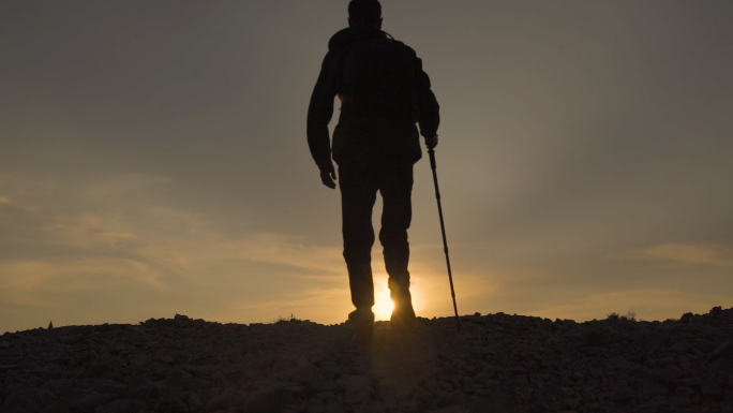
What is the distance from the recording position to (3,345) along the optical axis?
7605 millimetres

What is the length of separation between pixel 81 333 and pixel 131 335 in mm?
788

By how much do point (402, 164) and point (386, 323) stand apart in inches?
106

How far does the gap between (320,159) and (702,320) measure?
5.57m

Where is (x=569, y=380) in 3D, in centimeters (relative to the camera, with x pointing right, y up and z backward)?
(211, -180, -606)

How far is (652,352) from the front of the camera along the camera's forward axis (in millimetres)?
6508

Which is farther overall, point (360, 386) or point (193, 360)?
point (193, 360)

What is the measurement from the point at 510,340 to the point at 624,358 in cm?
135

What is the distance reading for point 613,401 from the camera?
18.3 feet

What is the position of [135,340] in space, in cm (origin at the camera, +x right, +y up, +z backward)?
(-309, -179, -782)

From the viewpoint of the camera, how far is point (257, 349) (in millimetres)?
7363

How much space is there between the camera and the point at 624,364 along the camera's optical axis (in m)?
6.28

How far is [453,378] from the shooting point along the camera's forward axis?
6000 mm

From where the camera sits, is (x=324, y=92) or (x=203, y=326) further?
(x=203, y=326)

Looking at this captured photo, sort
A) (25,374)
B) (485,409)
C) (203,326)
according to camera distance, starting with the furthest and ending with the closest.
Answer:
(203,326) > (25,374) > (485,409)

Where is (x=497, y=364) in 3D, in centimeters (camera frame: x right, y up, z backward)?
(146, -175, -647)

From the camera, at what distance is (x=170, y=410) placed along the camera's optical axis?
542 cm

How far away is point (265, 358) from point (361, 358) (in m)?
1.19

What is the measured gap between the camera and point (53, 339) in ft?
26.4

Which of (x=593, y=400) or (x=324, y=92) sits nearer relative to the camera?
(x=593, y=400)

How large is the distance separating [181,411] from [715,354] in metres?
5.42

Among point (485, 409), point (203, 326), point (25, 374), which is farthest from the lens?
point (203, 326)

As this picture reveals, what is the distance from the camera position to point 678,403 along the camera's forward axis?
5371mm
